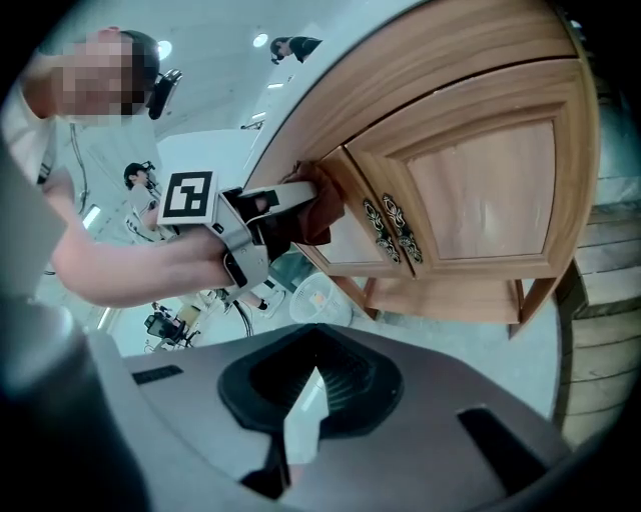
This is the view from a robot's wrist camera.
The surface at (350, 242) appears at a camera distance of 312 mm.
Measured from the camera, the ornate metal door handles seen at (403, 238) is 212 mm away.
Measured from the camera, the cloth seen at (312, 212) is 203 mm away.
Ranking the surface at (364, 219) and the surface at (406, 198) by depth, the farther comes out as the surface at (364, 219).
